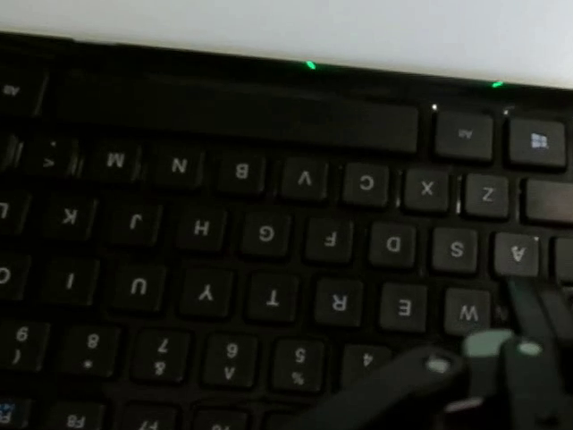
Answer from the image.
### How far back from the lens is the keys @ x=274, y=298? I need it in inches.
7.6 in

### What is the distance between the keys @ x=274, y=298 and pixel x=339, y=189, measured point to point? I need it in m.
0.040 m

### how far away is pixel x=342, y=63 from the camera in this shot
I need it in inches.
9.2 in

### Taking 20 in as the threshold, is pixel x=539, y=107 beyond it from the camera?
no

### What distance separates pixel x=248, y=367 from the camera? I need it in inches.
7.3 in

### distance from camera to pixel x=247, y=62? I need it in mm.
226 mm

